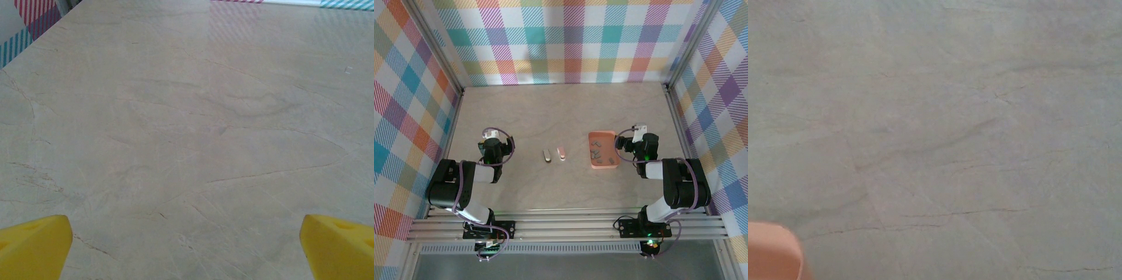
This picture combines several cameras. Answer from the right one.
> I want to know how far point x=796, y=187 is from the camera. Roughly is fine.
0.21 m.
> So how far away from us is point x=1081, y=79 in this picture? Roughly is fine.
Close to 0.26 m.
> is point x=936, y=50 closer than 0.54 m to the camera
yes
> What's the camera depth reading for the tray at x=754, y=231? Roughly is fine.
About 0.14 m from the camera.
> what depth is point x=993, y=137 at
Roughly is fine.
The depth is 0.23 m.
> Point x=1059, y=174 — depth? Roughly is fine.
It's roughly 0.21 m from the lens.
